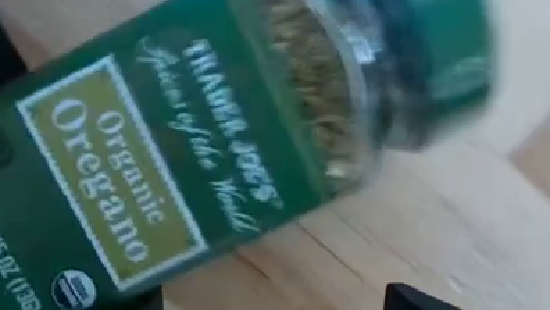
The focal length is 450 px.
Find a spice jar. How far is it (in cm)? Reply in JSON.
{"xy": [215, 117], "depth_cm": 7.6}
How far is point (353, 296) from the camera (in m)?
0.12
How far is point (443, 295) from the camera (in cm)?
12.4
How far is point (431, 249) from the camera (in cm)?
12.1
